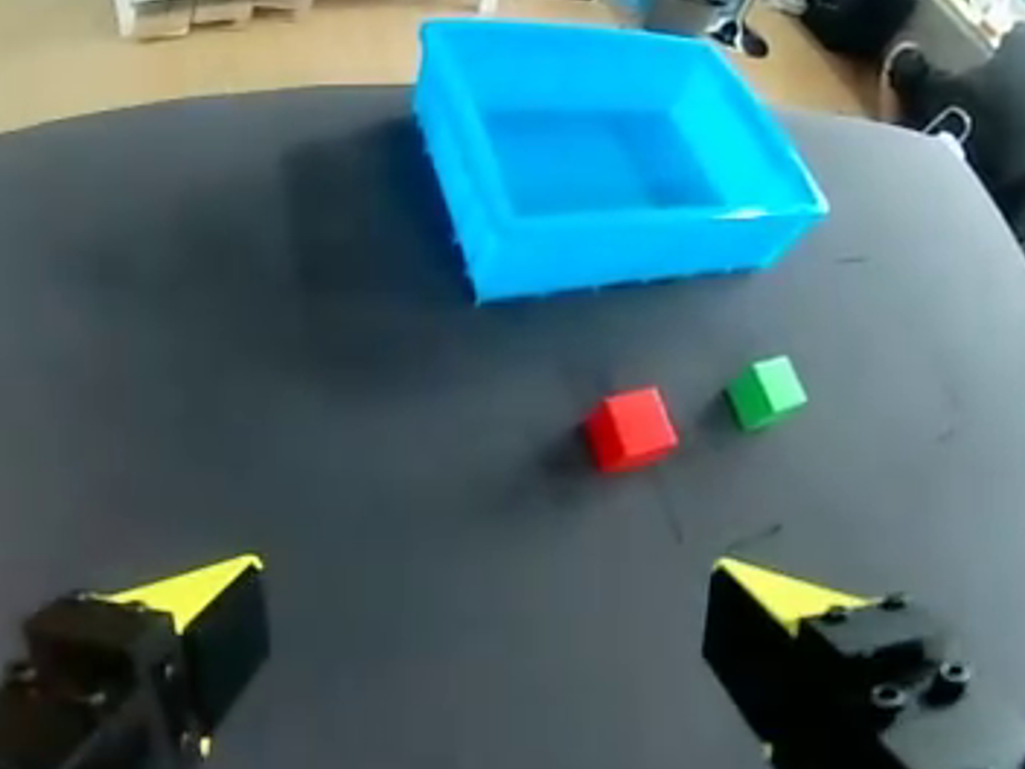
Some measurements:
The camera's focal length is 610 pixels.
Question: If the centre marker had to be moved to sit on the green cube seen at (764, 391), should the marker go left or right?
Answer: right

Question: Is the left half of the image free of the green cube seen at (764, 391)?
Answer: yes

